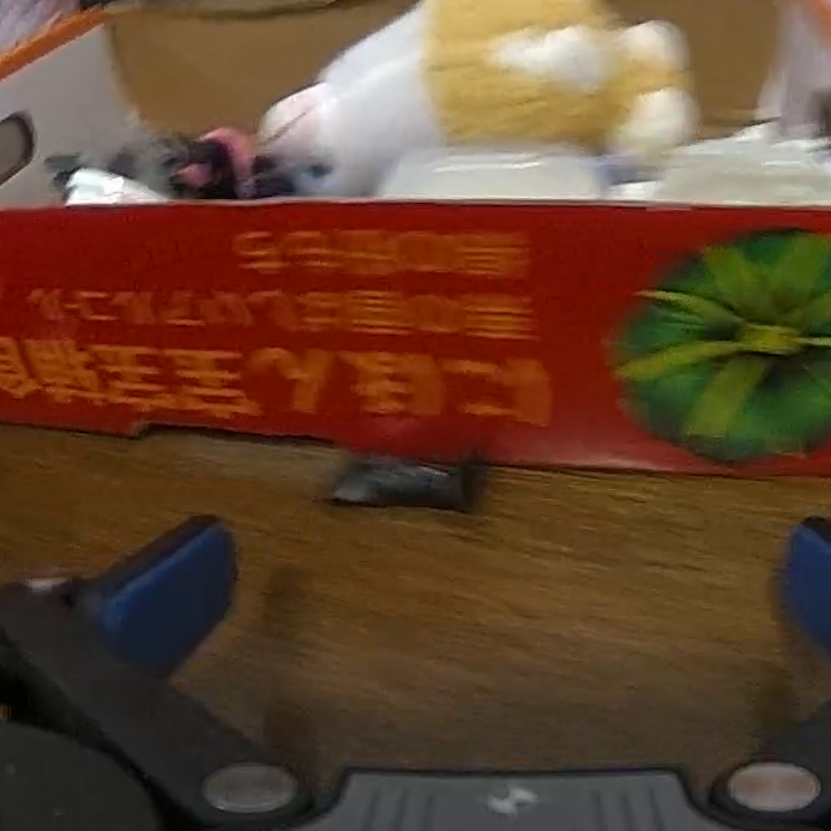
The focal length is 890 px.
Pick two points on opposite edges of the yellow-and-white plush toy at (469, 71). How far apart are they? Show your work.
Physical size ≈ 12.9 cm
Endpoints: (304, 90), (685, 47)
Size in the image = sqrt((685 - 304)^2 + (90 - 47)^2) = 383 px
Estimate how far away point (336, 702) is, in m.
0.156
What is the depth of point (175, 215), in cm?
17.6
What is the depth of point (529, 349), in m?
0.185
